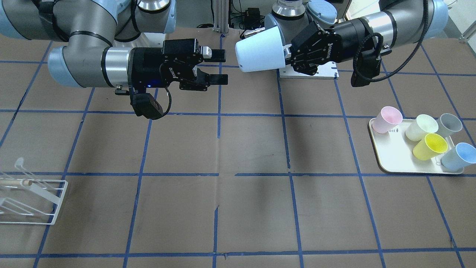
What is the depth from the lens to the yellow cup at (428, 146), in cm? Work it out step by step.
Edge pixels: (424, 136), (433, 156)
Physical span ≈ 7.1 cm
Span in the image = √((433 − 424)² + (156 − 136)²) = 22 px
Focal length ≈ 260 px
Distance from the camera = focal length × physical span ÷ span in the image = 260 × 7.1 ÷ 22 = 83.9 cm
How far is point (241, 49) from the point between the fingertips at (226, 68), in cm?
4.7
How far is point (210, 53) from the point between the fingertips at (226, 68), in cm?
6.1
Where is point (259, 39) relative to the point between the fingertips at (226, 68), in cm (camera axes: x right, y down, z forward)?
6.1, -4.5, -2.9
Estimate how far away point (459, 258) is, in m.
0.759
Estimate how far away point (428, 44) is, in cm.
122.1
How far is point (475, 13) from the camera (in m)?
2.200
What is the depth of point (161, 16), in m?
0.908
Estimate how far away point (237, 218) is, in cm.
78.4
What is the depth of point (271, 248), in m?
0.748
